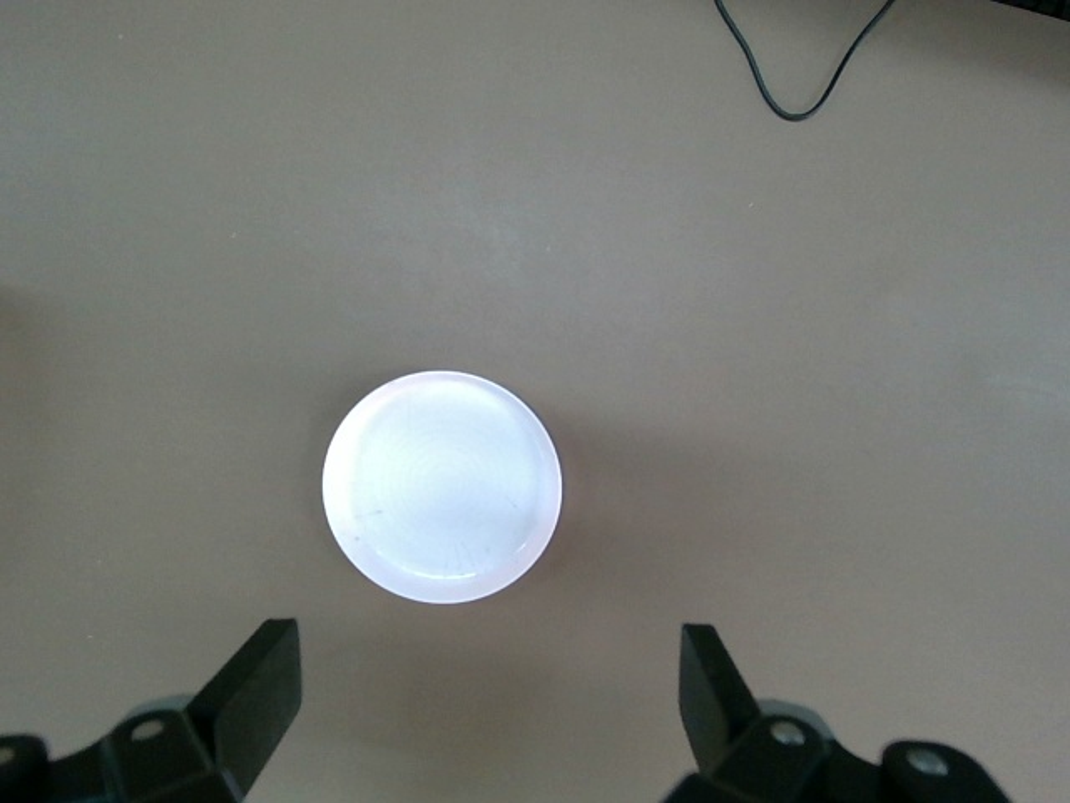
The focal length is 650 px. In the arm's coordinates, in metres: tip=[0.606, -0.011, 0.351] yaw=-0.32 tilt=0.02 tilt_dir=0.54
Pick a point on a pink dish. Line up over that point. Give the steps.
Pink dish: at (443, 485)
Going straight down, the gripper lands at: (514, 437)
Error right in the picture ≈ -0.058 m
Error up in the picture ≈ -0.039 m
Picture right, in the arm's axes = (cos(yaw), sin(yaw)) = (cos(-0.32), sin(-0.32)) = (0.949, -0.315)
Picture up, in the arm's axes = (-sin(yaw), cos(yaw)) = (0.315, 0.949)
Move = error right · picture right + error up · picture up = -0.058 · (0.949, -0.315) + (-0.039) · (0.315, 0.949) = (-0.067, -0.019) m
Goal = tip + move = (0.606, -0.011) + (-0.067, -0.019) = (0.539, -0.030) m
Distance to move = √((-0.067)² + (-0.019)²) = 0.070 m
Lined up to begin with (within 0.02 m)? 0.070 ≥ 0.02, so no
